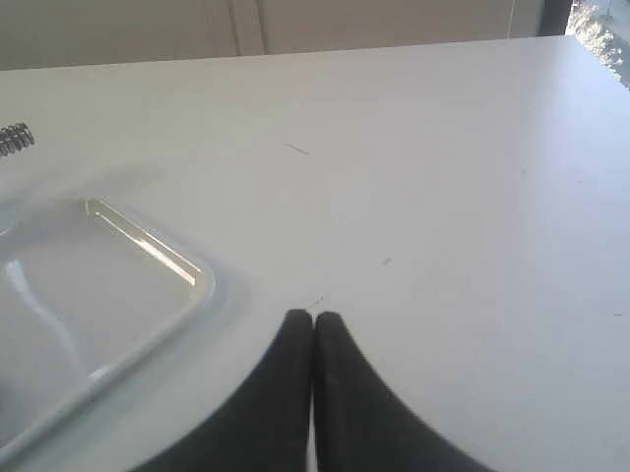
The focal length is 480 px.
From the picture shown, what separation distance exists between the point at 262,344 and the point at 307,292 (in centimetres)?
4.7

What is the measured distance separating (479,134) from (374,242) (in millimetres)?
176

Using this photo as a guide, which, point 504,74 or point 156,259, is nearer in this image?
point 156,259

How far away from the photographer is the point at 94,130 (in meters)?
0.568

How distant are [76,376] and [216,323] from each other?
0.278 ft

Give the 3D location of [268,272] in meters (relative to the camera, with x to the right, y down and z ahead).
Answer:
(-0.032, 0.041, 0.336)

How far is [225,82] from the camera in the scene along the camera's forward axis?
63.9 cm

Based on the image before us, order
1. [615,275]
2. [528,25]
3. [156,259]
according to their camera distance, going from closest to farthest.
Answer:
[615,275] < [156,259] < [528,25]

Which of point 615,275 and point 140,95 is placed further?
point 140,95

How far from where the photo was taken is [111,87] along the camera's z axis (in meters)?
0.679

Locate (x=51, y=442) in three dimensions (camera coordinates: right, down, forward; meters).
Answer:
(-0.137, 0.120, 0.256)

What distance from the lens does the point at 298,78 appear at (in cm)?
61.5

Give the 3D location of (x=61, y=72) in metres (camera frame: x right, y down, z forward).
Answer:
(-0.391, -0.220, 0.760)

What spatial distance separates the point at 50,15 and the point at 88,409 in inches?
30.69

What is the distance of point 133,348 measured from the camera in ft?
0.978

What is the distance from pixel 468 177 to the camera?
395mm

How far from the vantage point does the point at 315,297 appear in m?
0.313

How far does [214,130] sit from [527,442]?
1.368ft

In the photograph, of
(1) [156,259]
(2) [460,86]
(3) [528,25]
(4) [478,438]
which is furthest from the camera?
(3) [528,25]

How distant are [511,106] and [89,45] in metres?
0.709

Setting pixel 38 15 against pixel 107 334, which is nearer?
pixel 107 334

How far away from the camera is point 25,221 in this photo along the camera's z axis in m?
0.430

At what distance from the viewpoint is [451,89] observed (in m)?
0.529
